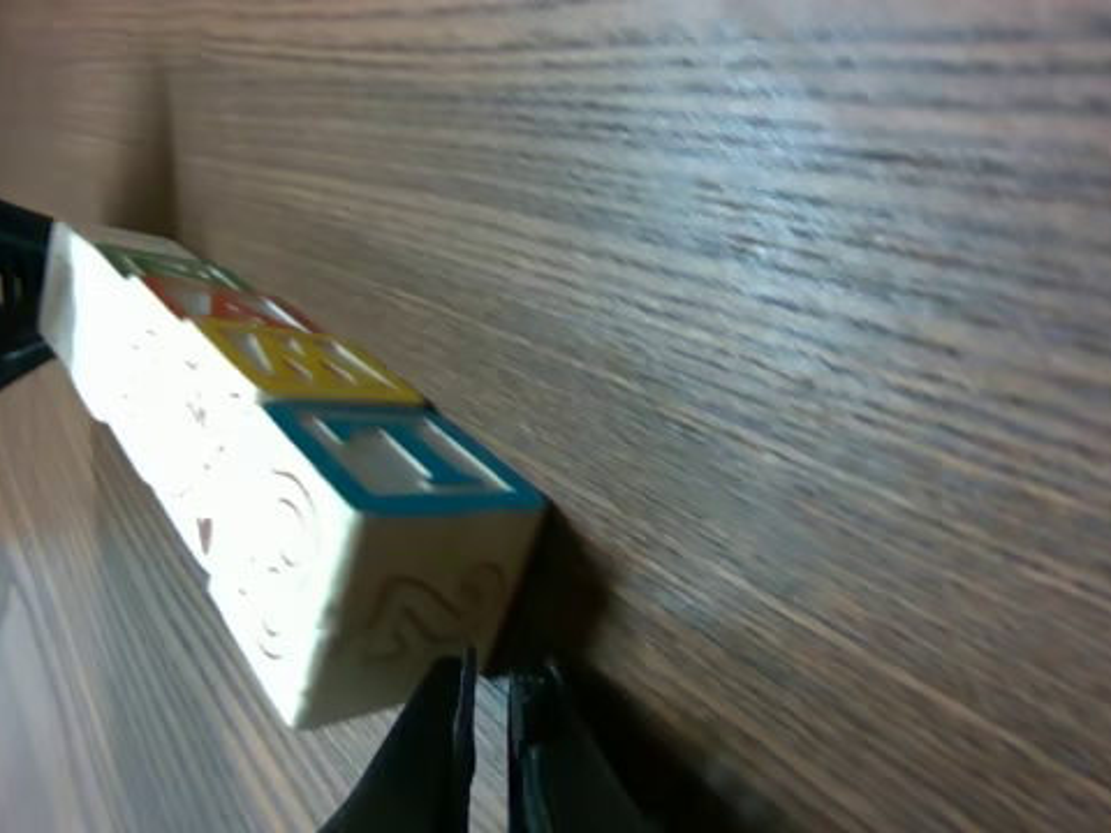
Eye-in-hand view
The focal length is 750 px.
Q1. Does the animal-marked cube near x=371, y=528 fit in 4.1 inches of space side to side? Yes or no?
A1. yes

Q2. From the camera, how far is the animal-marked cube near x=371, y=528? Round it.
A2. 3 inches

